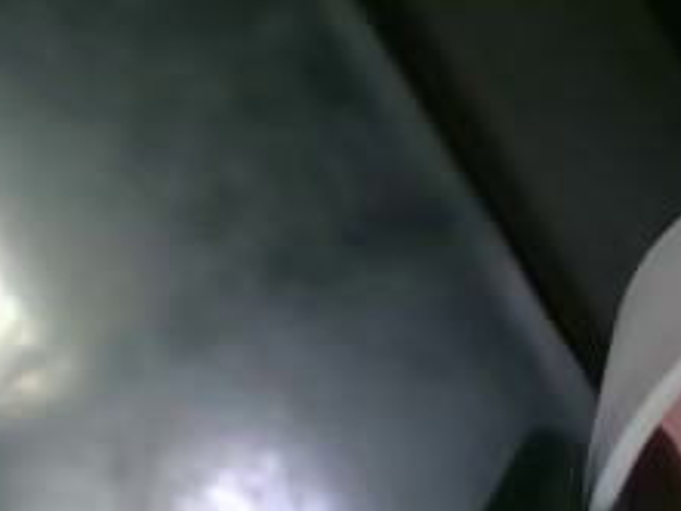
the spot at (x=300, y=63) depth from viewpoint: 29 cm.
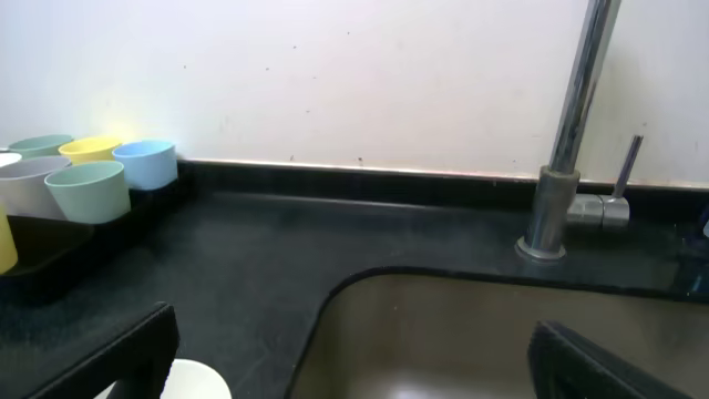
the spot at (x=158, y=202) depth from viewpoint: 46 cm.
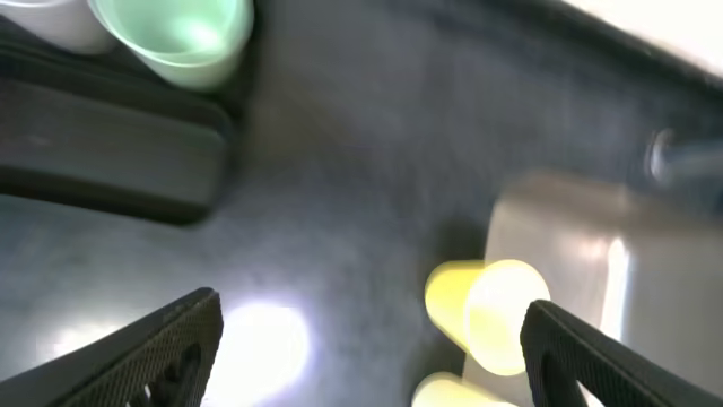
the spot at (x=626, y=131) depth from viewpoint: 44 cm.
